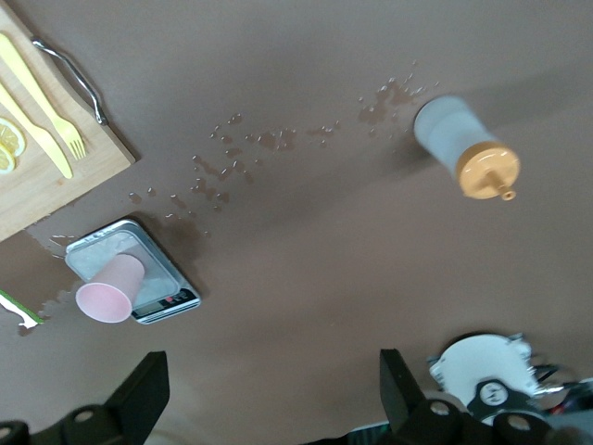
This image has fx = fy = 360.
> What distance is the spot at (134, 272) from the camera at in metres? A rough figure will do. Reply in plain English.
0.55 m, roughly.
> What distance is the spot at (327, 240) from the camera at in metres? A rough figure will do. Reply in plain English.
The camera is 0.58 m from the spot at (327, 240).
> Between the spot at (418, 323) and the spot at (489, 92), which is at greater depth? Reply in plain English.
The spot at (418, 323) is deeper.
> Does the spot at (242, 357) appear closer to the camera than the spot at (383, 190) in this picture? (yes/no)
No
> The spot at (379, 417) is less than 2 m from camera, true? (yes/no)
Yes
